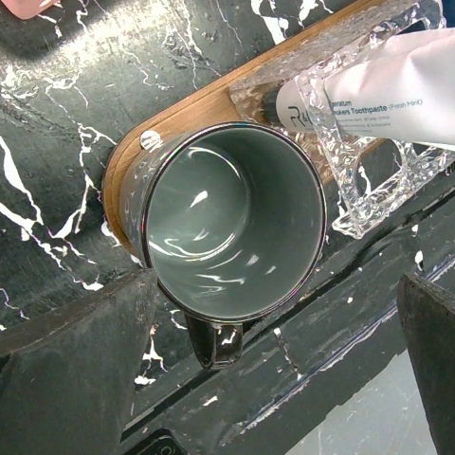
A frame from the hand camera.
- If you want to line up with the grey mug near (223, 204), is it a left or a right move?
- Left.
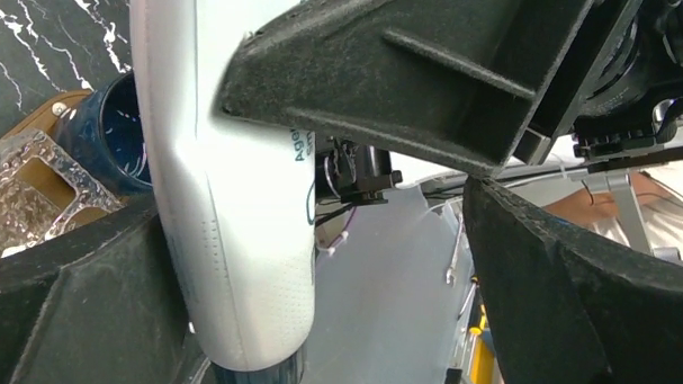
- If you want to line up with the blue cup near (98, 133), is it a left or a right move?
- Left.
